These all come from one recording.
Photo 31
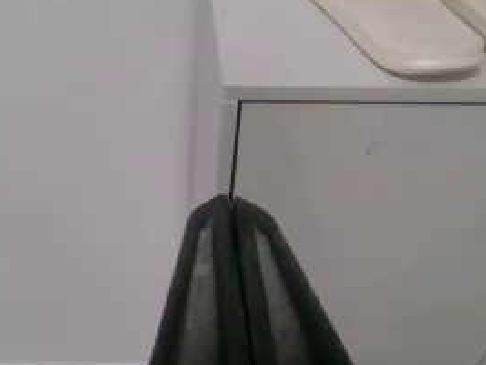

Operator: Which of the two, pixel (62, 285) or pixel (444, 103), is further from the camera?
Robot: pixel (62, 285)
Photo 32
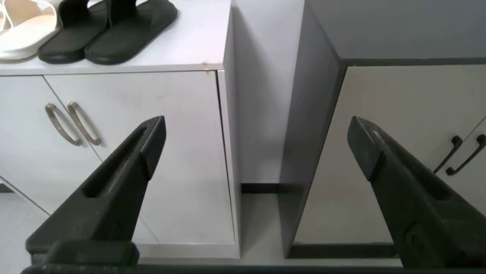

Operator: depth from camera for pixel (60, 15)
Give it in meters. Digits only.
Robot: 0.413
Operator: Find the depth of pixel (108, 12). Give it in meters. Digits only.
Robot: 0.415
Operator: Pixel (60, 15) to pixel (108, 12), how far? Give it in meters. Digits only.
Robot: 0.079
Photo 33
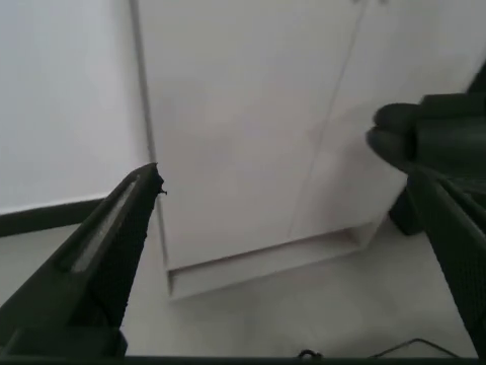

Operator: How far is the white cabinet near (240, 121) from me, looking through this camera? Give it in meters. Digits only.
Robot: 0.387
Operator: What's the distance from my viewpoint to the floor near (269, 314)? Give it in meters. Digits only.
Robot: 0.656
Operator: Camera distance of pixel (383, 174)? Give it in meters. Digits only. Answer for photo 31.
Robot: 0.369
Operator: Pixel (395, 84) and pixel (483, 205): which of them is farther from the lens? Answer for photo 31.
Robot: pixel (483, 205)
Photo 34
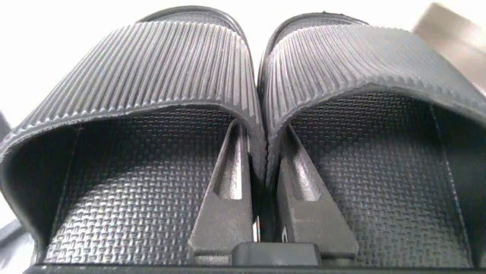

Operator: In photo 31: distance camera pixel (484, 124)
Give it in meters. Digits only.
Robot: 0.362
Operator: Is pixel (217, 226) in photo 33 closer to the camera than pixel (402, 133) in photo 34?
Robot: no
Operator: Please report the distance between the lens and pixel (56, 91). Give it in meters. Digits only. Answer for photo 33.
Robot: 0.546
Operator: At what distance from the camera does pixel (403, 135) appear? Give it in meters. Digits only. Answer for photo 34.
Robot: 0.121
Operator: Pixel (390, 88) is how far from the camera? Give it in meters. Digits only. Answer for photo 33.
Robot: 0.435
